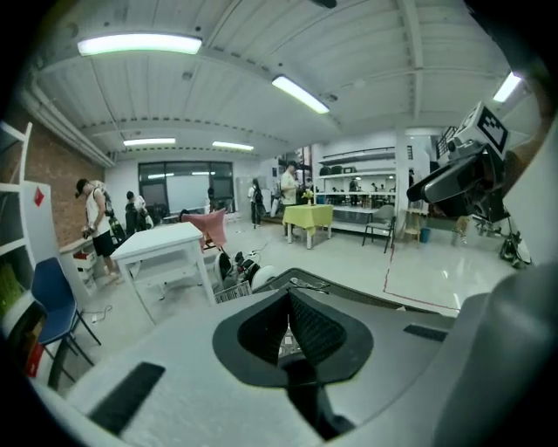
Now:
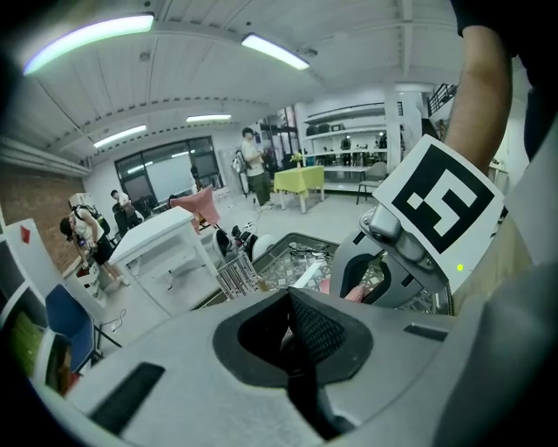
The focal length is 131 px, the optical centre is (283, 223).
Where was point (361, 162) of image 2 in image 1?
[369, 204]
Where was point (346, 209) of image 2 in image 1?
[351, 249]
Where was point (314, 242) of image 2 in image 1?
[315, 280]
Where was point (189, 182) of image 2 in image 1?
[204, 202]
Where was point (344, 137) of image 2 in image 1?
[355, 179]
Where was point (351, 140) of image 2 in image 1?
[362, 182]
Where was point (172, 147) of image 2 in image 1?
[194, 165]
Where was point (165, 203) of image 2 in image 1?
[176, 216]
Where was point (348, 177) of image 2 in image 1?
[356, 218]
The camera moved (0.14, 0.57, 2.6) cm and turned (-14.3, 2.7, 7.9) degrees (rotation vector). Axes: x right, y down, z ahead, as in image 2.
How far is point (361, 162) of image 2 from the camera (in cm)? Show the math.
Match in image 1: (369, 204)
Lens distortion: too large to triangulate
Estimated depth ≈ 258.6 cm
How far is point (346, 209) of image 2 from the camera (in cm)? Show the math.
Match in image 1: (351, 249)
Lens distortion: small
Corrected for the turn = (351, 249) rotated by (14.3, -2.7, -7.9) degrees = (343, 207)
Shift in x = 343 − 346 = -3 px, too small to triangulate
Estimated depth ≈ 225.0 cm
